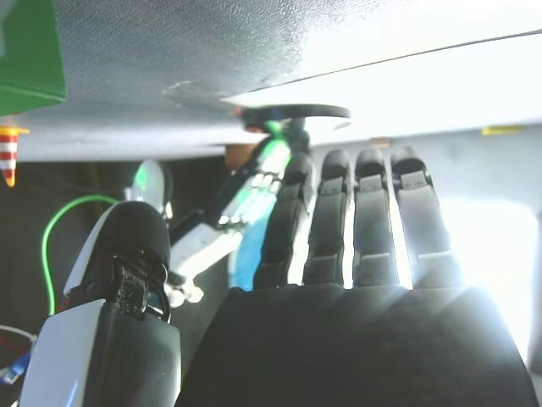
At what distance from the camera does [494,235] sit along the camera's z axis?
1.578 feet

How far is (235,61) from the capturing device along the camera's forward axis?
11.5cm

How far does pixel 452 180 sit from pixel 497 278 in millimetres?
211

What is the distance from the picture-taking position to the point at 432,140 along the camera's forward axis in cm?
48.5

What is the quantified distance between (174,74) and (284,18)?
2.74 inches

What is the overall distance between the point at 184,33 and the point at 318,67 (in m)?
0.064

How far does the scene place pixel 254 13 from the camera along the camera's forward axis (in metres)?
0.079

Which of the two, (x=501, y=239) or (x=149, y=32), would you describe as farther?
(x=501, y=239)

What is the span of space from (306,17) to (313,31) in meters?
0.010

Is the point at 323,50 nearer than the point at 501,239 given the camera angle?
Yes

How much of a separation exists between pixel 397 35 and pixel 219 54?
69 mm

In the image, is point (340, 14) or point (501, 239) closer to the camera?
point (340, 14)

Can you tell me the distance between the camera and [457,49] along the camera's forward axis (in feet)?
0.362

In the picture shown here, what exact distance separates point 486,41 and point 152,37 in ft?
0.421

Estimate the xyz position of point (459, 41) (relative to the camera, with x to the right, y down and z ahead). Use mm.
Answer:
(68, -66, 102)

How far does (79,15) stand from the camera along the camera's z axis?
7.4 cm

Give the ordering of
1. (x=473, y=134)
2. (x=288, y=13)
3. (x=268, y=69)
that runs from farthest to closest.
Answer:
(x=473, y=134)
(x=268, y=69)
(x=288, y=13)

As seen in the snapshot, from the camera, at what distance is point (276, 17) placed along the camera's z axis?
0.265ft

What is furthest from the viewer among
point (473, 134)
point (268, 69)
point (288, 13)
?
point (473, 134)

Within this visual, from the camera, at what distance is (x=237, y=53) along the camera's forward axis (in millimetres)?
108

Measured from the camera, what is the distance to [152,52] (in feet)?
0.334

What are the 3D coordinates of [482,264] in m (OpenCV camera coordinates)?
(0.379, 0.113, 0.506)

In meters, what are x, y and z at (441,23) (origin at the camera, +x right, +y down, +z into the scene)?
(0.053, -0.062, 0.088)
